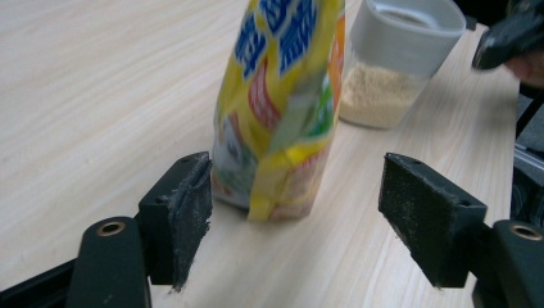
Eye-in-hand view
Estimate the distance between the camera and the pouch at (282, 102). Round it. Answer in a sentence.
Measured from the camera, the pouch at (282, 102) is 0.12 m away.
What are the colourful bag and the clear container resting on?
A light wooden table
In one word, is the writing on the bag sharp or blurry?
Blurry
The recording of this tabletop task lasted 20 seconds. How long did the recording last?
20 seconds
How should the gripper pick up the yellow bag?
Close the jaws gently around its sides so the packaging isn't crushed or torn.
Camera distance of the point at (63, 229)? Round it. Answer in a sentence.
The point at (63, 229) appears at a camera distance of 0.18 m.
